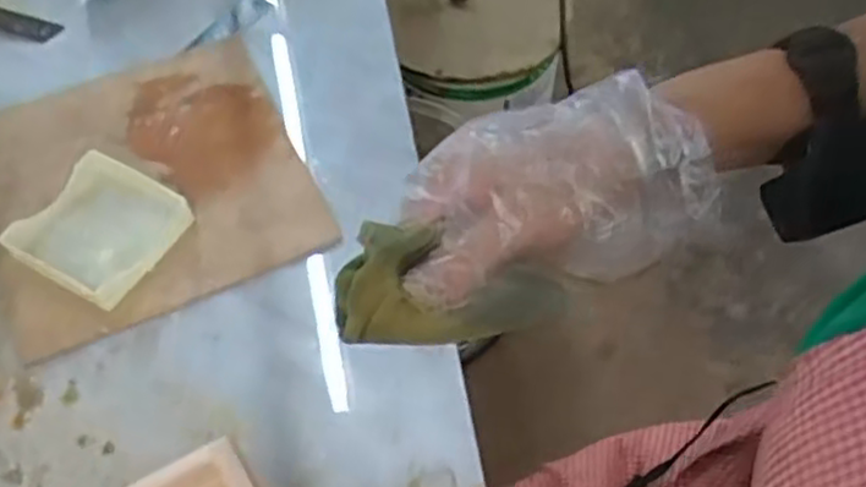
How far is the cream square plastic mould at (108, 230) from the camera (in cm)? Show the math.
Edge pixels: (51, 283), (156, 178)
Physical size ≈ 8.3 cm
Size in pixels = √((156 - 51)² + (283 - 178)²) = 148 px
Focal length ≈ 840 px
Depth = focal length × physical size / size in pixels = 840 × 8.3 / 148 = 47.1 cm
